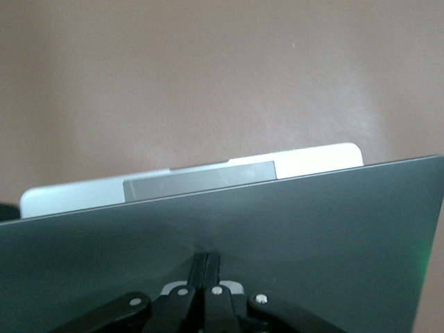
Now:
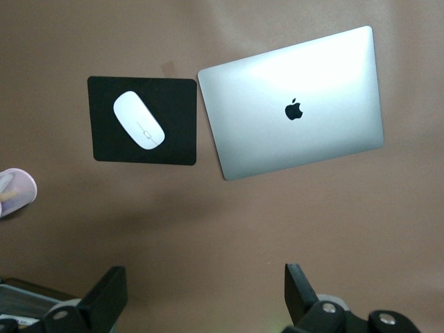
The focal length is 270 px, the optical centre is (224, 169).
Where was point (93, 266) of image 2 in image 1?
out of view
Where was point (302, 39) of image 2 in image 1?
[241, 155]
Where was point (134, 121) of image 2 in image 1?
out of view
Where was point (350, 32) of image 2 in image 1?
[324, 152]
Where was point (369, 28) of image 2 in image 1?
[355, 149]
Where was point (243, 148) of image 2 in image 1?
out of view
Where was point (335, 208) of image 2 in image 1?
out of view
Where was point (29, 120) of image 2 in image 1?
out of view
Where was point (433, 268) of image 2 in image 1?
out of view
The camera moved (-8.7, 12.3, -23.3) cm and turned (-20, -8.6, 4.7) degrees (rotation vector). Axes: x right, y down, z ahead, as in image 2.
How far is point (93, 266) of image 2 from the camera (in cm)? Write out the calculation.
Same point in image 1: out of view, so can't triangulate
Depth ≈ 60.0 cm
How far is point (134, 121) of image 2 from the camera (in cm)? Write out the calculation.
Same point in image 1: out of view, so can't triangulate
Depth ≈ 48.8 cm
